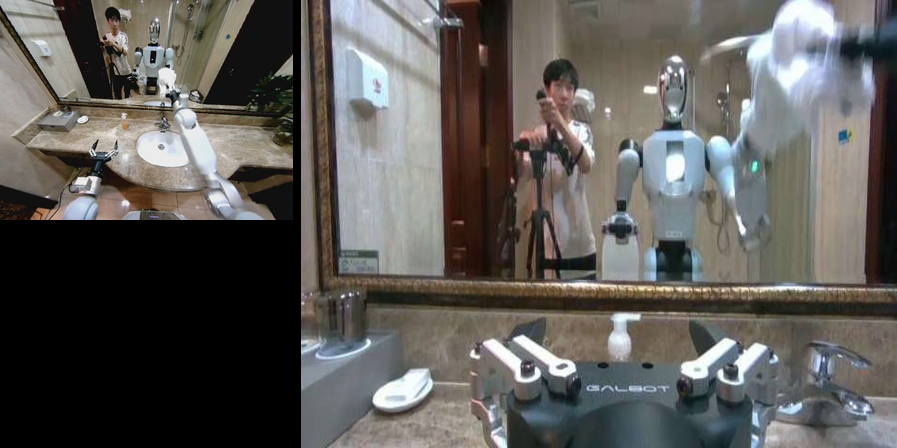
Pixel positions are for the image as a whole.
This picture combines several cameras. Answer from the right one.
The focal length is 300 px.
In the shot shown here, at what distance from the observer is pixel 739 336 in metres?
0.52

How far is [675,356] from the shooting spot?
1.749ft

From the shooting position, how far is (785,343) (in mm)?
518
